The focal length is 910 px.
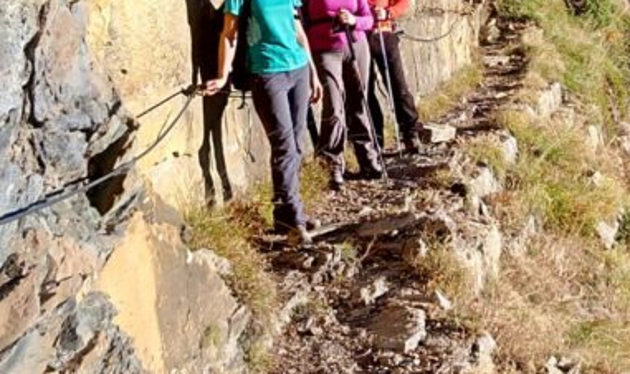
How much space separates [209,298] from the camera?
530 cm

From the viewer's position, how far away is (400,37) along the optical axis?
10.5 m

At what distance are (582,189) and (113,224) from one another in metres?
6.10

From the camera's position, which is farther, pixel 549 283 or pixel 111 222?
pixel 549 283

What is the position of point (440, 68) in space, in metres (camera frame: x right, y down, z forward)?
(1.68, -1.58, 12.02)

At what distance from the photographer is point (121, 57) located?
5029mm

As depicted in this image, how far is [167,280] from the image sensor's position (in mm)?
4979

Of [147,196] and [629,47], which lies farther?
[629,47]

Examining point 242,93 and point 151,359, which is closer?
point 151,359

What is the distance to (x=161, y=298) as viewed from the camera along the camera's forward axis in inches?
192

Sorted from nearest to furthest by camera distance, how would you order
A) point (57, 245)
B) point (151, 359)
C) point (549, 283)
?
point (57, 245)
point (151, 359)
point (549, 283)

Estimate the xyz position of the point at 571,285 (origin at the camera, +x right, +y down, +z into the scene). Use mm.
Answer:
(2127, 820, 7501)

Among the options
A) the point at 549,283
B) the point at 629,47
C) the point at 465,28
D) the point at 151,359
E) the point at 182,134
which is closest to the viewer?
the point at 151,359

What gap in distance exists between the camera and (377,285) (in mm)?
6136

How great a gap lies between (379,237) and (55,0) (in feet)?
10.5

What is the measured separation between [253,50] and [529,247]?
3.10 meters

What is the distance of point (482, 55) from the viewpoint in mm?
14108

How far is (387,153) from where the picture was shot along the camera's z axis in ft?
29.2

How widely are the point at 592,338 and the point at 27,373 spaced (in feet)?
13.3

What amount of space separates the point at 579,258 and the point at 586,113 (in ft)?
15.8

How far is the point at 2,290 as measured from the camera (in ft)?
12.2

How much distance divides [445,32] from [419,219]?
6.14 metres

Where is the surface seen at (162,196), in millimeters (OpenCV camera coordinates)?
(-869, 44, 5454)
